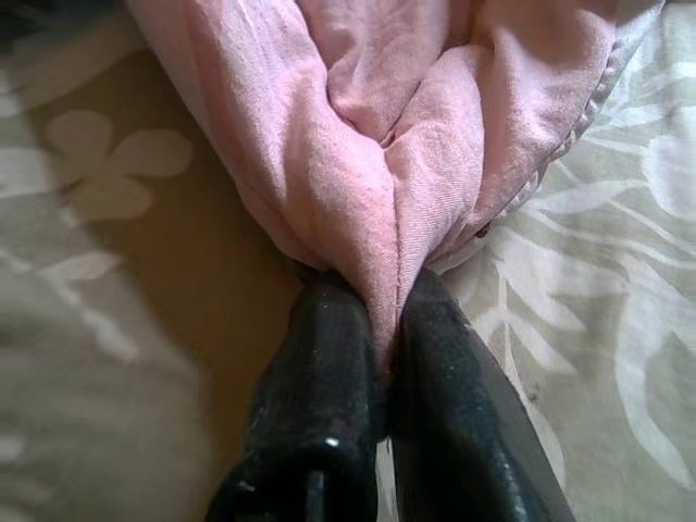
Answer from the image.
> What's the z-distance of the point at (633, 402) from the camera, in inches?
Approximately 4.4 in.
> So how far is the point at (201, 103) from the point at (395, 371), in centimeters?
Straight line: 7.9 cm.
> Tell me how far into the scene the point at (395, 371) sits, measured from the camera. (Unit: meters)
Estimated at 0.071 m.
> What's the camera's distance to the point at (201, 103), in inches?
Somewhere near 4.2 in.
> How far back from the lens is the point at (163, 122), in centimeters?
Somewhere near 12.5 cm.
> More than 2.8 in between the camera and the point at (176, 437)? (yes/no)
Yes.
